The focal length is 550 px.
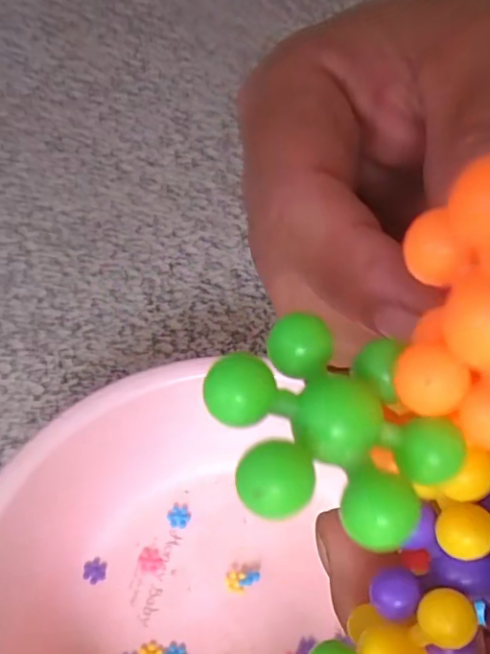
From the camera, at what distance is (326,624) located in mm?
560

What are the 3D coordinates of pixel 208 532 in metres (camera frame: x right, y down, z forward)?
(-0.043, 0.255, 0.625)

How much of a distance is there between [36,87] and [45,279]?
413 mm

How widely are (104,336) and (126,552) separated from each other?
0.302 m

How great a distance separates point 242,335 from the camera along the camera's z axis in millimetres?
769

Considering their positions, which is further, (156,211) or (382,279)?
(156,211)

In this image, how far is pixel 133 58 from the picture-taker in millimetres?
1111

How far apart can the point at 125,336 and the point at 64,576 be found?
0.331 meters

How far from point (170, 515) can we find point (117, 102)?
0.724 metres

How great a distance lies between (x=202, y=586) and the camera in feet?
1.942

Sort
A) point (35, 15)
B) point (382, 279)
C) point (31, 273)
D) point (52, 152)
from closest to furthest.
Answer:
point (382, 279)
point (31, 273)
point (52, 152)
point (35, 15)

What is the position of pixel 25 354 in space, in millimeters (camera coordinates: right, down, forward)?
(-297, 52, 768)

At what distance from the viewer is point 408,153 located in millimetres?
135

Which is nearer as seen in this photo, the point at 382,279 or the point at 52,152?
the point at 382,279

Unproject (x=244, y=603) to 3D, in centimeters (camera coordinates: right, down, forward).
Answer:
(-0.1, 32.4, 58.1)

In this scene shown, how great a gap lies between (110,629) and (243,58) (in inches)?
38.22

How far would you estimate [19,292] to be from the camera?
2.712 feet

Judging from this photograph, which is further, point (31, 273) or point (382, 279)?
point (31, 273)

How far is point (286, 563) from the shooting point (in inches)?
24.05

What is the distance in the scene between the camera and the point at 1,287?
2.733 ft

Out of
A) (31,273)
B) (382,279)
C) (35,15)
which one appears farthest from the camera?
(35,15)

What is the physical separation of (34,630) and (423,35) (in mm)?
628

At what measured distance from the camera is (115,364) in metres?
0.755
